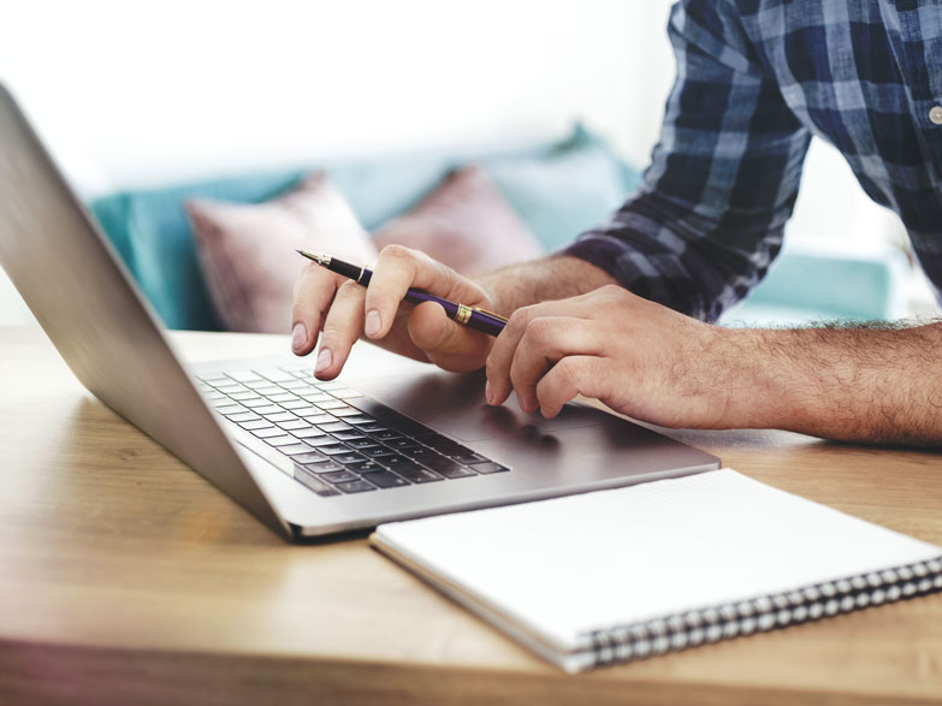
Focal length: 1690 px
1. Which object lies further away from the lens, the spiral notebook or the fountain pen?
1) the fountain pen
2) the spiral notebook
1
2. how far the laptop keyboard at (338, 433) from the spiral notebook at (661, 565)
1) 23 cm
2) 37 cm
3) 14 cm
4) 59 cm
1
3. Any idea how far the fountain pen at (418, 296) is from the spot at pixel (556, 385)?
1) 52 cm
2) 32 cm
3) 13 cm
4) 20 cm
3
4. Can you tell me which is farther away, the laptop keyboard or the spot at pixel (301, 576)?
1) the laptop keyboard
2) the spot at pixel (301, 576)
1
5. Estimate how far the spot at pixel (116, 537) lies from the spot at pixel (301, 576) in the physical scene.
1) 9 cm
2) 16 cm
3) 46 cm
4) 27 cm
1
